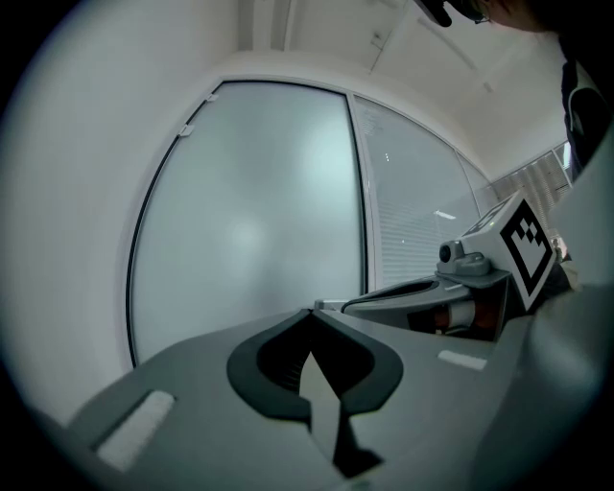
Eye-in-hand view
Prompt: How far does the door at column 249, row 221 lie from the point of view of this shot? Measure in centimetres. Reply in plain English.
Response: Maybe 41.9 cm.

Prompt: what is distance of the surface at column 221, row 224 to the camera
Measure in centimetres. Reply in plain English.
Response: Looks like 40.3 cm.

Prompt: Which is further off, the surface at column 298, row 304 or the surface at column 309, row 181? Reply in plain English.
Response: The surface at column 309, row 181, I'd say.

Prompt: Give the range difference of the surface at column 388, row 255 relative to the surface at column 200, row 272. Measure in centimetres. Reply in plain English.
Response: Close to 10.0 cm.

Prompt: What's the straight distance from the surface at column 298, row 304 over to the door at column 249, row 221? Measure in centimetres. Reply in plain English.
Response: approx 28.9 cm

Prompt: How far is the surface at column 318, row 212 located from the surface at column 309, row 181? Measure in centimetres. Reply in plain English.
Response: Approximately 11.6 cm.

